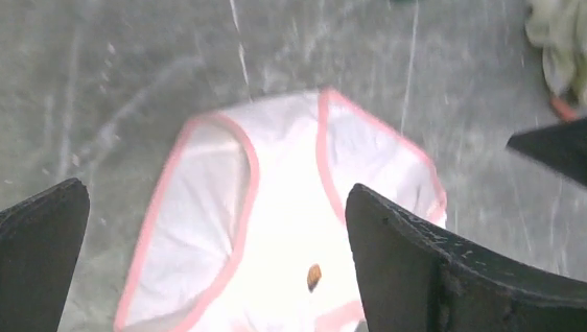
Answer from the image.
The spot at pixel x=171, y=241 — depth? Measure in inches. 12.4 in
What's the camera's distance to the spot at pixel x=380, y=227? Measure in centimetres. 11.9 cm
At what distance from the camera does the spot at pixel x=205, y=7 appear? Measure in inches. 13.2 in
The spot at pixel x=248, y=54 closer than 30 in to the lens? Yes
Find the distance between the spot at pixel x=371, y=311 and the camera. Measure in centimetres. 12.8 cm
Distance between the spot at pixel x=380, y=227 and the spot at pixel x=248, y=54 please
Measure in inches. 10.3 in
